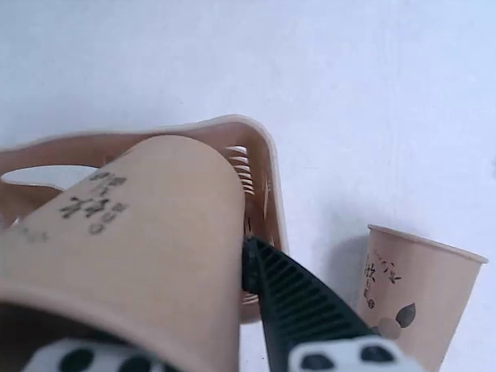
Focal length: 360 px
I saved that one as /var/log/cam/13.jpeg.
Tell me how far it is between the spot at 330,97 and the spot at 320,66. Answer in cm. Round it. ~3 centimetres.
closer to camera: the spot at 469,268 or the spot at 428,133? The spot at 469,268.
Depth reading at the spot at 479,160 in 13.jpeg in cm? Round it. ~29 centimetres.
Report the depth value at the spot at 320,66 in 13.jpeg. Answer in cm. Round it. ~32 centimetres.
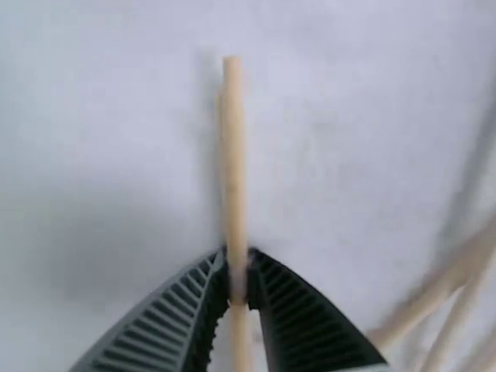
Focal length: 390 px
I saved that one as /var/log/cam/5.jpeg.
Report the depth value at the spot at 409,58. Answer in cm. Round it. ~11 centimetres.
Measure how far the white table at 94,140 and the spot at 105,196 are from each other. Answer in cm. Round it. ~2 centimetres.
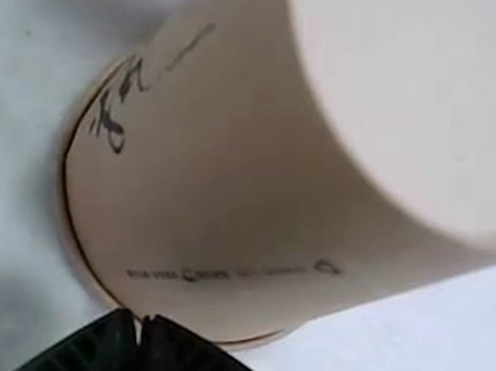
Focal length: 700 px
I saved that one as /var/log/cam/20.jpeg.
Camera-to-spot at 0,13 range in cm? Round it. ~16 centimetres.
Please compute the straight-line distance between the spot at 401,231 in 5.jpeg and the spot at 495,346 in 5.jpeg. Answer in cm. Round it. ~7 centimetres.
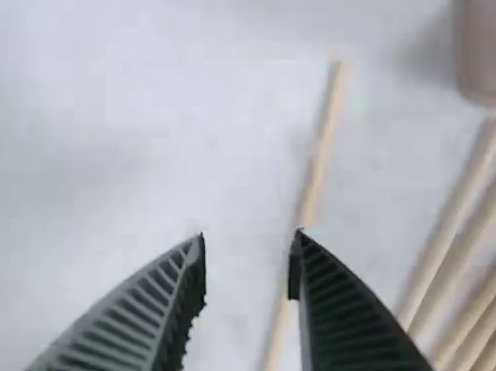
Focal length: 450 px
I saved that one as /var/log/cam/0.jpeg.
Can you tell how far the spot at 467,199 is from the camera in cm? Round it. ~22 centimetres.
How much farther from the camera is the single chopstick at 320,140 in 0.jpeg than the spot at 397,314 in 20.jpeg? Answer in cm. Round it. 6 centimetres.
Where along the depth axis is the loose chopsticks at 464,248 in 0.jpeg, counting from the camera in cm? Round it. ~22 centimetres.
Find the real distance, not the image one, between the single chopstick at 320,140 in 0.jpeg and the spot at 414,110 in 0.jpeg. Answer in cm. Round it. ~5 centimetres.
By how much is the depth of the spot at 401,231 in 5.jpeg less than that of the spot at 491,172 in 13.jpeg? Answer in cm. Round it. 15 centimetres.
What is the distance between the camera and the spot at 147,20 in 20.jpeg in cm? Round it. ~18 centimetres.
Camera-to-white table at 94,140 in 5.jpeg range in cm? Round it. ~13 centimetres.
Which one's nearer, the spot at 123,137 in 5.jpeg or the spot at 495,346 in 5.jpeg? The spot at 123,137 in 5.jpeg.
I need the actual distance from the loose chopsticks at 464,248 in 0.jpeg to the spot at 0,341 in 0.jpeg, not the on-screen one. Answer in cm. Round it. ~26 centimetres.
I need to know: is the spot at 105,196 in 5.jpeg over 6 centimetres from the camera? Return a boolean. True
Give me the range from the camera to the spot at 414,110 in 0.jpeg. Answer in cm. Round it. ~23 centimetres.
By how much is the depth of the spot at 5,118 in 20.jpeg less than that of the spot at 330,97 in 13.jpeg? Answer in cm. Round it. 16 centimetres.
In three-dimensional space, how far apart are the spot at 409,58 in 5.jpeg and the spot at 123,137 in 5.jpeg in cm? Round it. ~9 centimetres.
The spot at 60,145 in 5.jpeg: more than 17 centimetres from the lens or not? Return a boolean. False
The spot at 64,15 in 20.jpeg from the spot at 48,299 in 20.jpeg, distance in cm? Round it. ~7 centimetres.
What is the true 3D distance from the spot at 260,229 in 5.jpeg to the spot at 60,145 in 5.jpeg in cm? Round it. ~7 centimetres.
